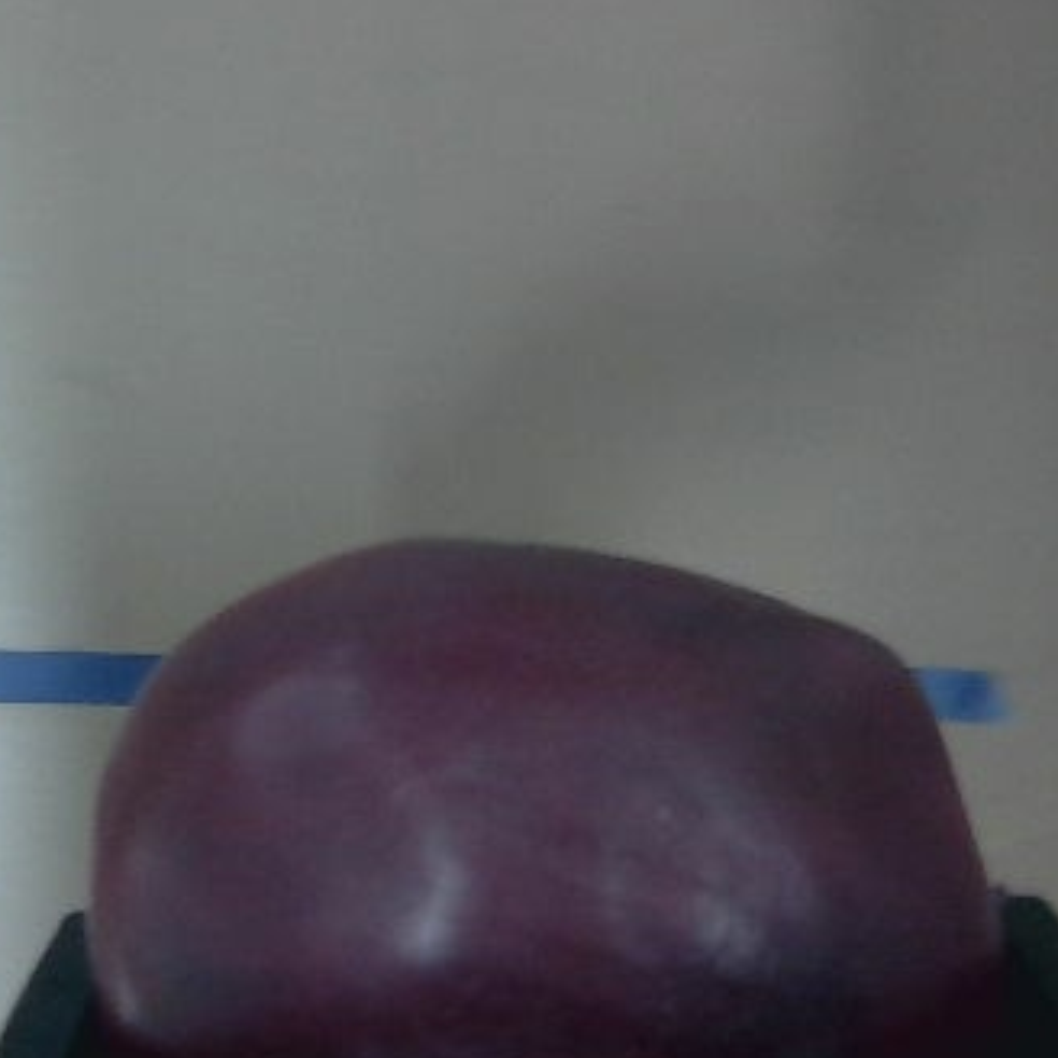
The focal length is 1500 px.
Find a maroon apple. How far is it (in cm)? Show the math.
Pixel: (524, 859)
Endpoints: (98, 861), (978, 861)
Size in the image = 978 - 98 = 880 px
Actual size ≈ 8.9 cm
Distance = focal length · actual size / size in the image = 1500 · 8.9 / 880 = 15.2 cm
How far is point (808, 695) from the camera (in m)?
0.151
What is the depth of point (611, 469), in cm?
27.9
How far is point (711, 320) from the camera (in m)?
0.275
